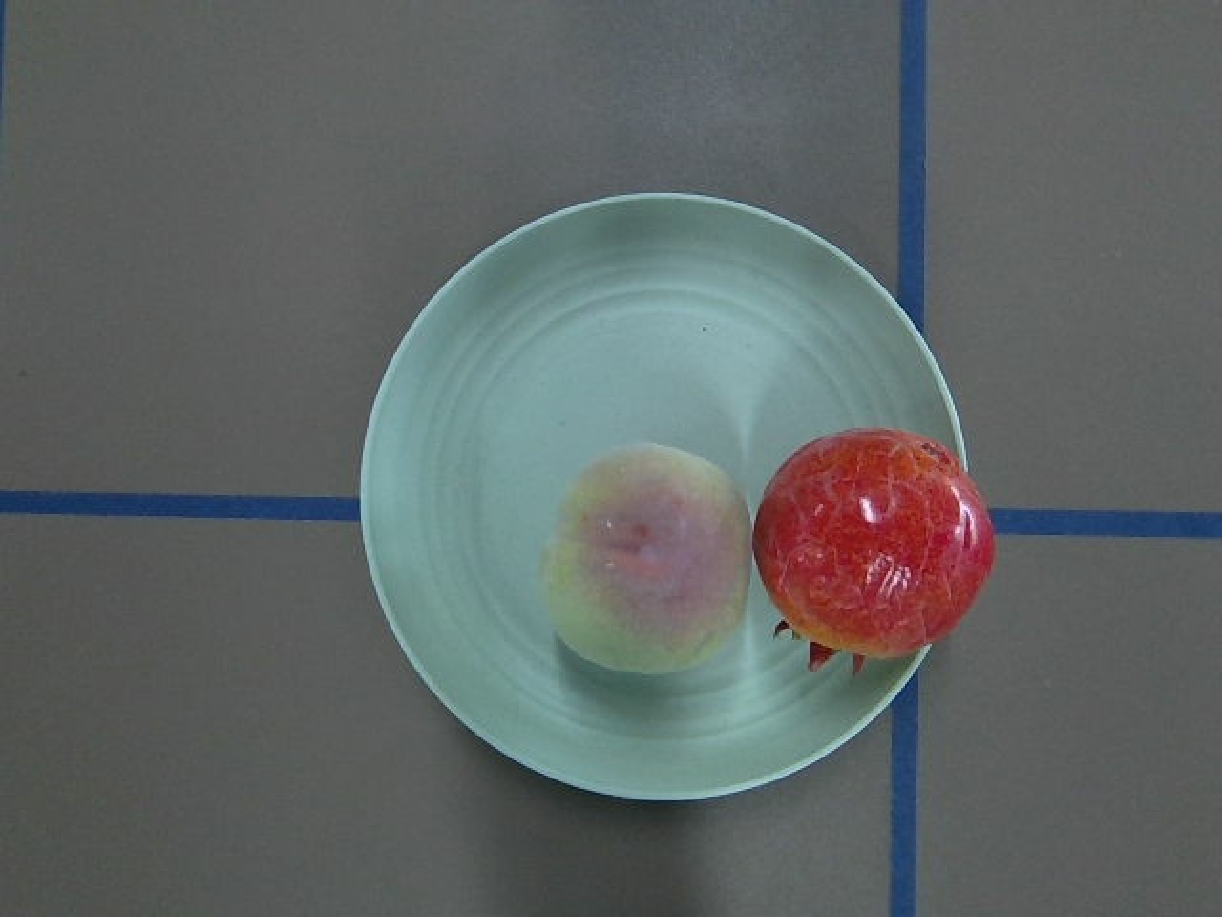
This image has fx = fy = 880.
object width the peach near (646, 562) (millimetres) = 69
